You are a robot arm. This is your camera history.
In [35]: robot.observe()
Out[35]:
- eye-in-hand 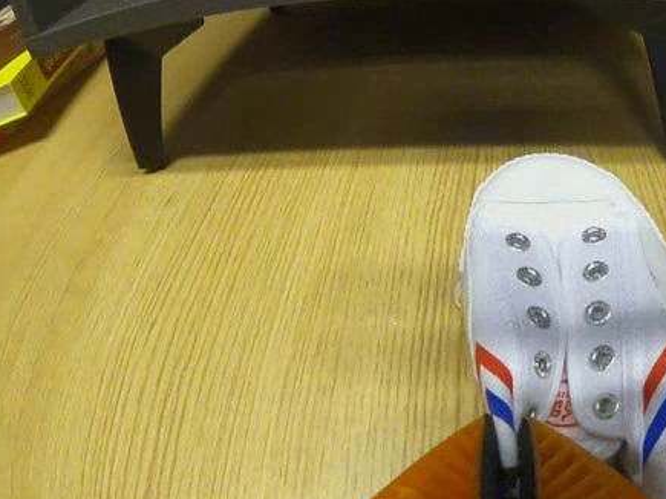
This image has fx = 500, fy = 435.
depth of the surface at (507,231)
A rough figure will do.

~6 in

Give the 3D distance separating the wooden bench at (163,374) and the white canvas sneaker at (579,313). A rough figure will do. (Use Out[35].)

~7 in

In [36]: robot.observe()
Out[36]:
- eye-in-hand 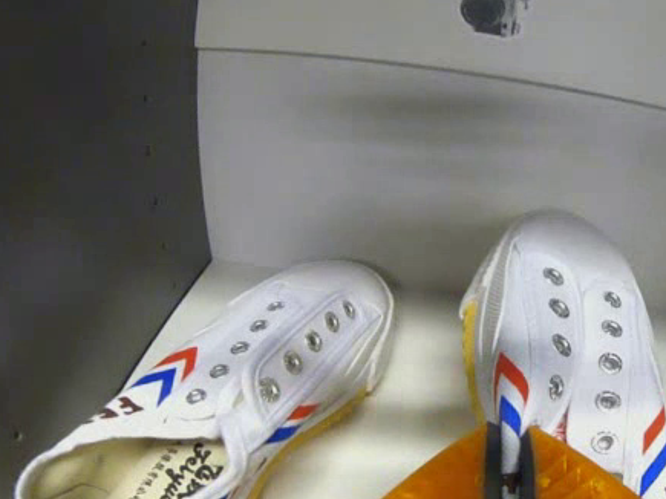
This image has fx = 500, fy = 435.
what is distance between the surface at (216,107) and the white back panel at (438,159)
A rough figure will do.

~5 in

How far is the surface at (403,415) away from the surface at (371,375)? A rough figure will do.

~1 in

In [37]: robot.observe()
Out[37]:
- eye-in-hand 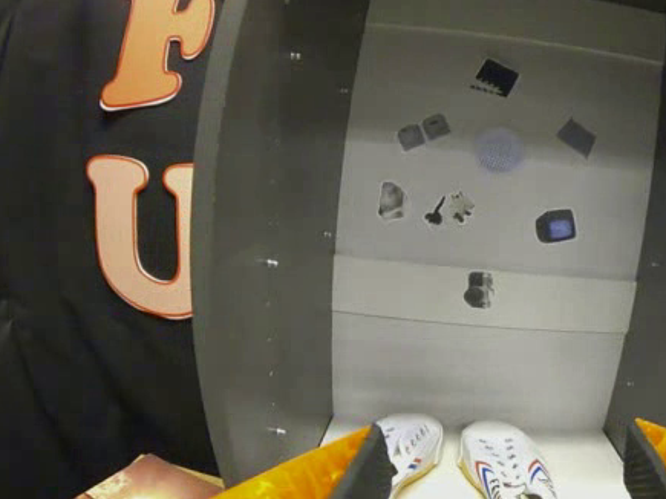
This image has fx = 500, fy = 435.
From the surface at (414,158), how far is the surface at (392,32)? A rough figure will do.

~6 in

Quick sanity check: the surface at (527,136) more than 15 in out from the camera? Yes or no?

yes

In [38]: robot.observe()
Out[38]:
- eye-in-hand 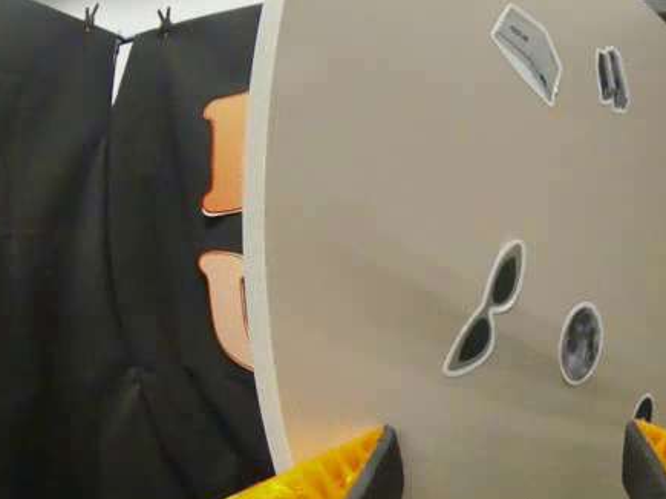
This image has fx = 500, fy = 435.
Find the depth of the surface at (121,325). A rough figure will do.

~44 in

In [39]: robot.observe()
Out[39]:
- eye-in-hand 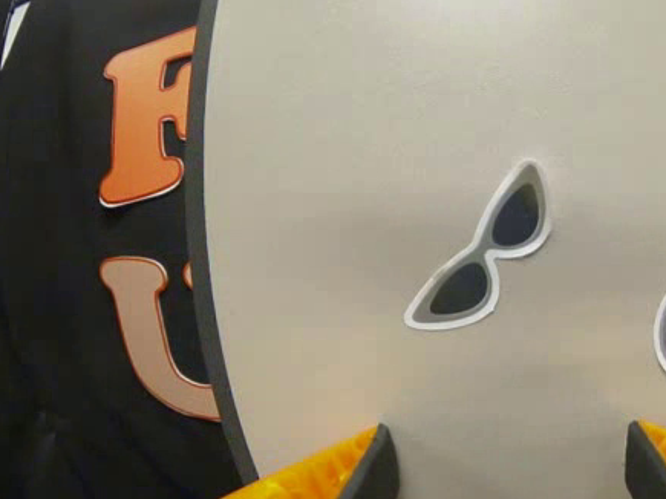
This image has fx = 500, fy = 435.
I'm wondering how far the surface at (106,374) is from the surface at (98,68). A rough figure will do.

~22 in

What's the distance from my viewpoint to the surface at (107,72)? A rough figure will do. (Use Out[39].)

~29 in

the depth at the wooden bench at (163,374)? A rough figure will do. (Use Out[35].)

~8 in

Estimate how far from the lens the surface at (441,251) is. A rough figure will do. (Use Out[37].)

~21 in

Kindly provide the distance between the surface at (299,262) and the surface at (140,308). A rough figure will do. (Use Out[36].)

~4 in

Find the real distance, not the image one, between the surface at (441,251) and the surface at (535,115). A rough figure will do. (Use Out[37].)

~8 in

